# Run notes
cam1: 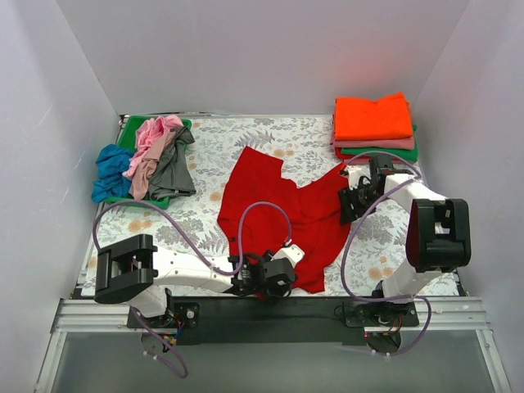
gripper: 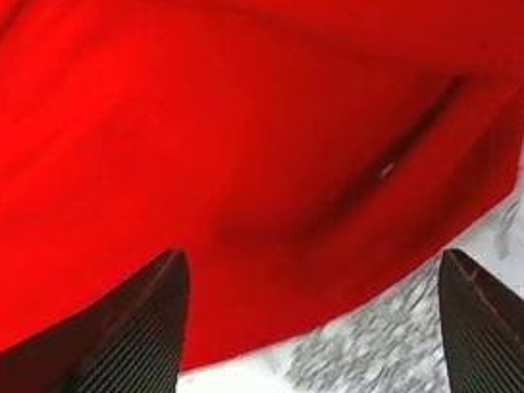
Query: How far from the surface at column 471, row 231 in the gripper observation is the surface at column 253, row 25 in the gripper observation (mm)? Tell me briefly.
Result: About 61 mm.
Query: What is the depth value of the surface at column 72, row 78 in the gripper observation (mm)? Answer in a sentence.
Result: It's about 170 mm away.
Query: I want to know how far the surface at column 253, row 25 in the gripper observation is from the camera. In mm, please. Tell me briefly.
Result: Somewhere near 150 mm.
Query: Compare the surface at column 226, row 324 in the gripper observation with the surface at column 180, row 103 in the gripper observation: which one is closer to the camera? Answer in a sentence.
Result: Pretty sure it's the surface at column 180, row 103 in the gripper observation.
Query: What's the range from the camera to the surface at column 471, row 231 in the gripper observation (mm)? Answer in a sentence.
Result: The surface at column 471, row 231 in the gripper observation sits about 155 mm away.
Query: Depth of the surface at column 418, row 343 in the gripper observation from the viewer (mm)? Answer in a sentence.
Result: It's 173 mm away.
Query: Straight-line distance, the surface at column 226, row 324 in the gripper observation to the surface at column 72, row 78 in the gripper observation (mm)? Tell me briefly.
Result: 69 mm
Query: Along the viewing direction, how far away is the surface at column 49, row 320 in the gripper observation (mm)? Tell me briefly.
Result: Approximately 214 mm.
